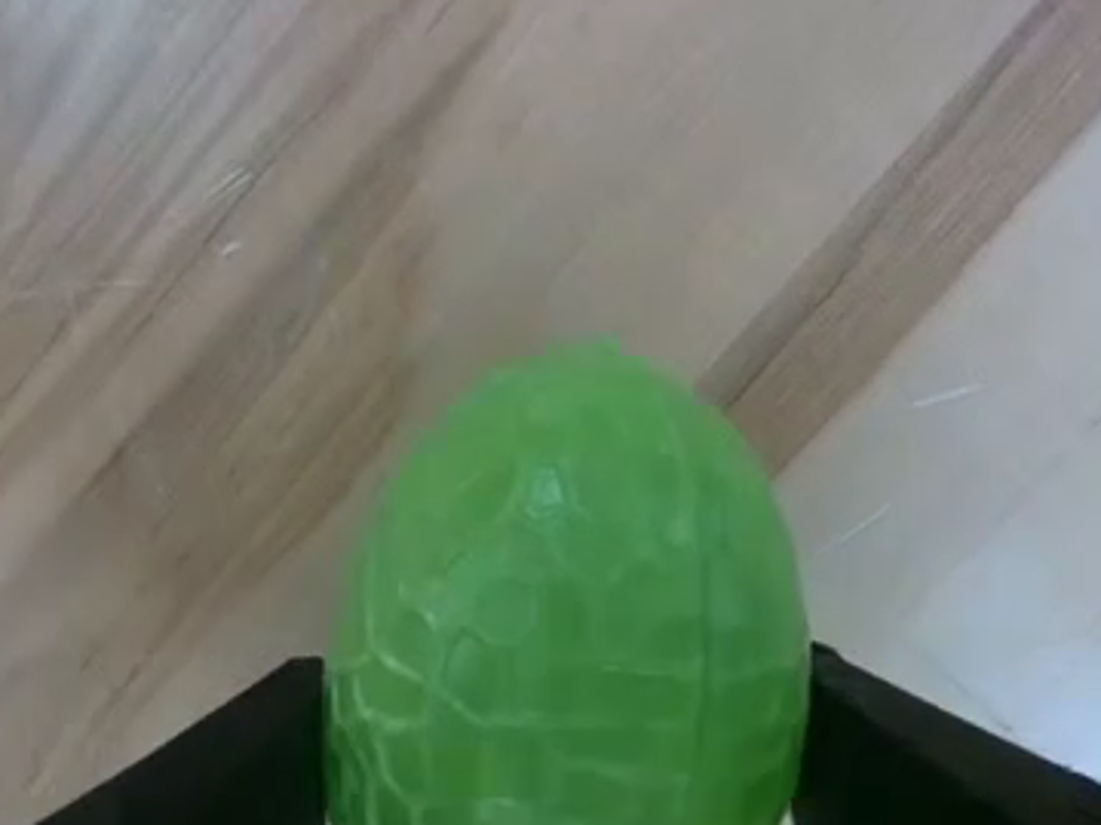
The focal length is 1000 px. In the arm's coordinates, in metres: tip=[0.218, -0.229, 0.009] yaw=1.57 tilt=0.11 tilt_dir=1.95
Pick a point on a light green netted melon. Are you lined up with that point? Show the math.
Light green netted melon: pixel (565, 688)
Spot straight below the gripper: (549, 698)
Error right in the image ~ -0.004 m
Error up in the image ~ 0.013 m
Image right, in the arm's axes = (cos(yaw), sin(yaw)) = (cos(1.57), sin(1.57)) = (0.001, 1.000)
Image up, in the arm's axes = (-sin(yaw), cos(yaw)) = (-1.000, 0.001)
Move = error right * image right + error up * image up = -0.004 * (0.001, 1.000) + 0.013 * (-1.000, 0.001) = (-0.013, -0.004) m
Target = tip + move = (0.218, -0.229) + (-0.013, -0.004) = (0.205, -0.233) m
Distance to move = sqrt((-0.013)**2 + (-0.004)**2) = 0.014 m
Lined up (within 0.02 m)? 0.014 < 0.02, so yes
